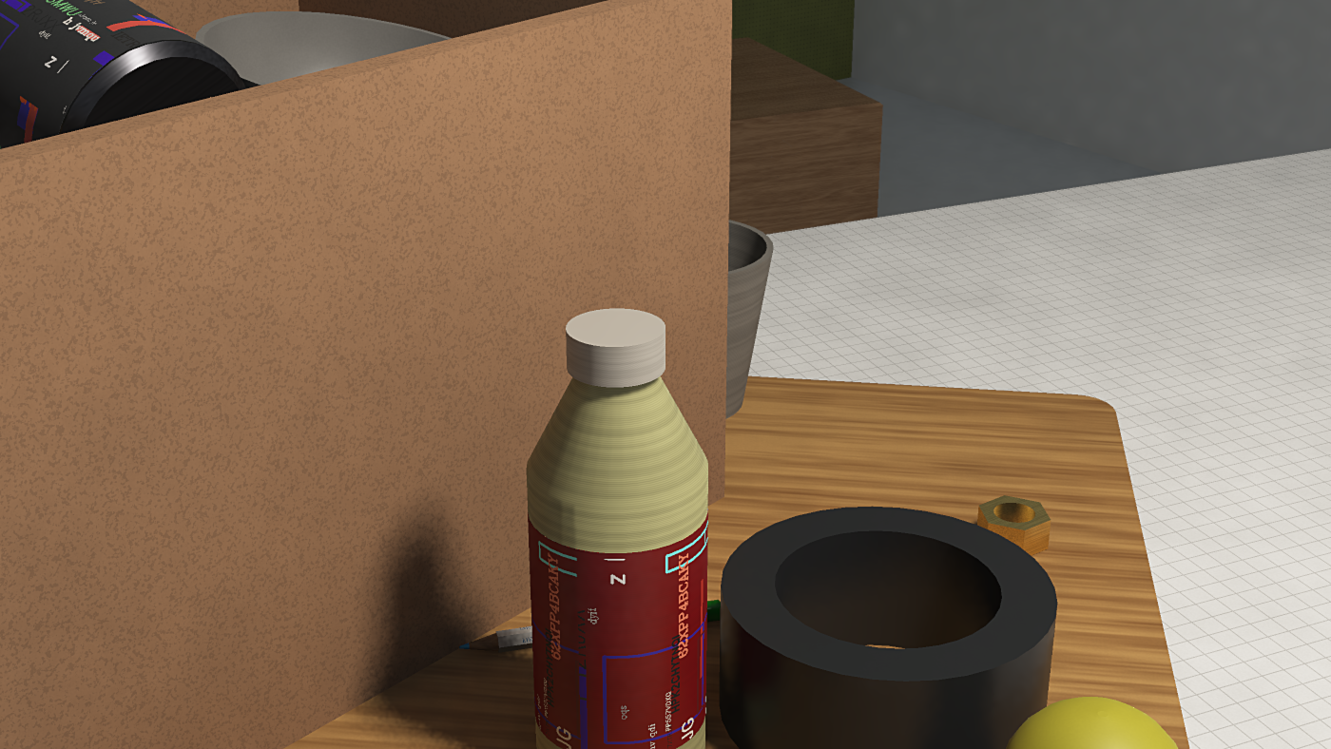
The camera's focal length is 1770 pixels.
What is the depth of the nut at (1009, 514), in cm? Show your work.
True size ≈ 2.8 cm
Endpoints: (988, 502), (1048, 536)
Size in the image = √((1048 − 988)² + (536 − 502)²) = 69 px
Distance from the camera = focal length × true size ÷ size in the image = 1770 × 2.8 ÷ 69 = 71.8 cm
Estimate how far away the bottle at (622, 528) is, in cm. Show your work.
True size ≈ 5.5 cm
Endpoints: (529, 528), (707, 528)
Size in the image = 707 − 529 = 178 px
Distance from the camera = focal length × true size ÷ size in the image = 1770 × 5.5 ÷ 178 = 54.7 cm
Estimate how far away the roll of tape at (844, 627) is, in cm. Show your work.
True size ≈ 10.9 cm
Endpoints: (720, 627), (1054, 627)
Size in the image = 1054 − 720 = 334 px
Distance from the camera = focal length × true size ÷ size in the image = 1770 × 10.9 ÷ 334 = 57.8 cm
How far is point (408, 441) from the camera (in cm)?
59.7
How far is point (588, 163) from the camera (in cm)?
62.9
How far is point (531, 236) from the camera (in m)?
0.62
